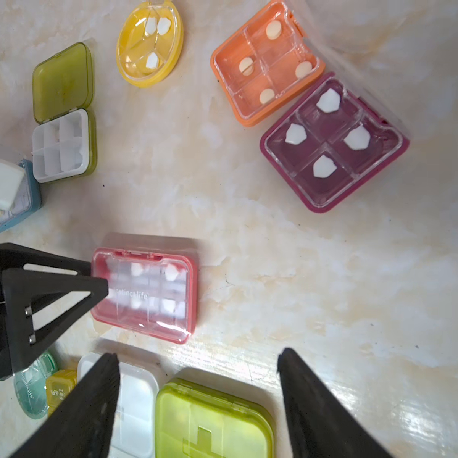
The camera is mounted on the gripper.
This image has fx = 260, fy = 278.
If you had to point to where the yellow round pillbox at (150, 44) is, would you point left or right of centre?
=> Left.
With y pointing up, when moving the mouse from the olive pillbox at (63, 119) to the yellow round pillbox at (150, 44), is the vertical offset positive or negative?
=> Positive.
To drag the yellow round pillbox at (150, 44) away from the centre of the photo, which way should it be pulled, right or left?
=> Left.
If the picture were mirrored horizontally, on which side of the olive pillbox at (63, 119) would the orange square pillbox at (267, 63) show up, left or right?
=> Left.
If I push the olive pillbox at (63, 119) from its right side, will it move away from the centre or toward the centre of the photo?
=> Away from the centre.
